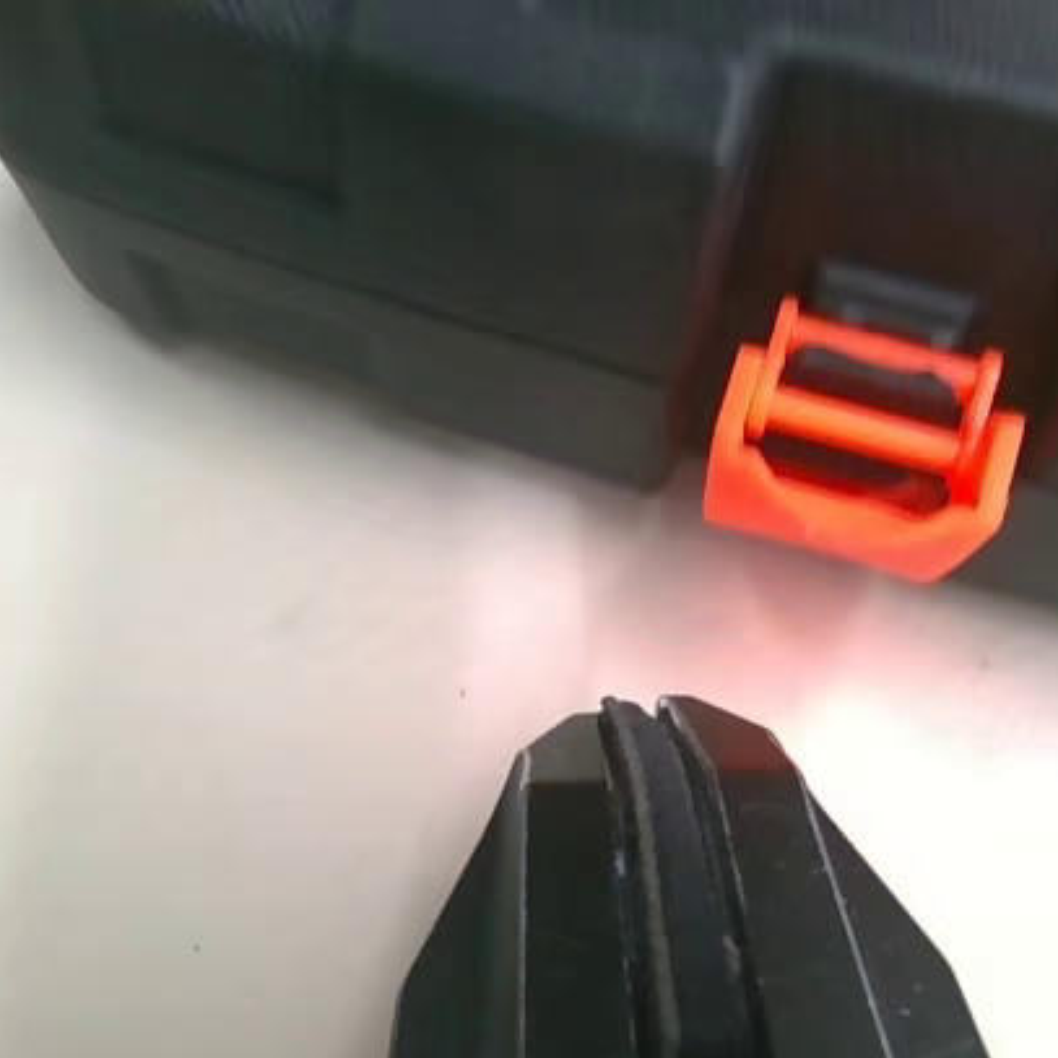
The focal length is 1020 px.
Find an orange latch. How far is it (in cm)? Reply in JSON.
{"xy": [846, 521], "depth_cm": 9.2}
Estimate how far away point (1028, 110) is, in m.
0.08
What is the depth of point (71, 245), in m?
0.11
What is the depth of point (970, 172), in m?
0.08
